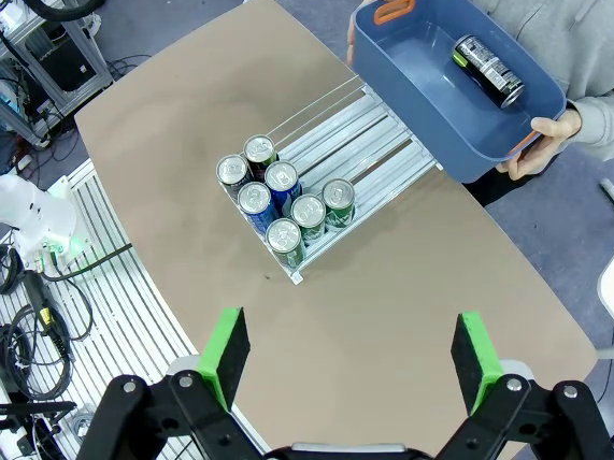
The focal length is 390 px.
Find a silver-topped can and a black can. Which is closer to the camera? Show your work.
Silver-topped can: at (307, 207), depth ≈ 57.8 cm
Black can: at (484, 67), depth ≈ 50.8 cm
Depths: 50.8 < 57.8
Closer to the camera: black can
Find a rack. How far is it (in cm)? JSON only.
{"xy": [355, 140], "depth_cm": 76.8}
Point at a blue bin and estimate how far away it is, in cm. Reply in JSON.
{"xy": [407, 36], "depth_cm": 58.3}
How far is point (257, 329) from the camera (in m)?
0.654
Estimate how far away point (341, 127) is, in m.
0.776
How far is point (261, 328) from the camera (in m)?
0.655
